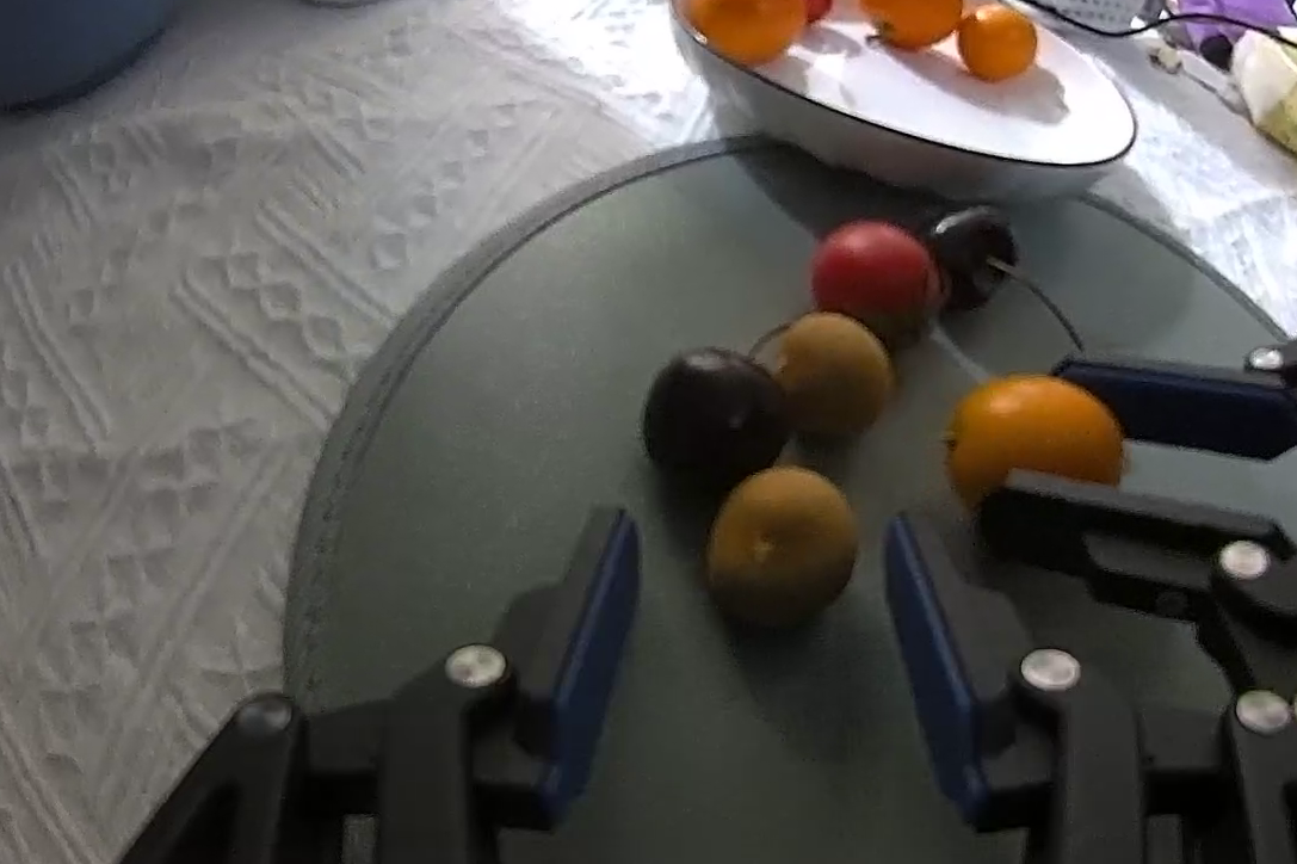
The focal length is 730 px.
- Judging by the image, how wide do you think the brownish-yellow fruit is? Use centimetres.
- Looks like 2.5 cm.
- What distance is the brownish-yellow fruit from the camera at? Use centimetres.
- It's about 11.6 cm away.
